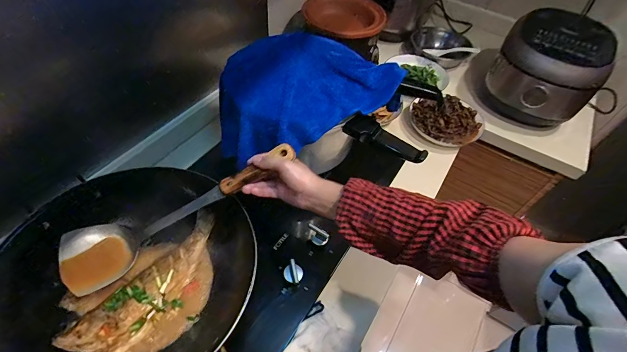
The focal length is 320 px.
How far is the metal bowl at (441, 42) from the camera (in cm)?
106.8
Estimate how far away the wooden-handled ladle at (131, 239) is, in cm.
50.5
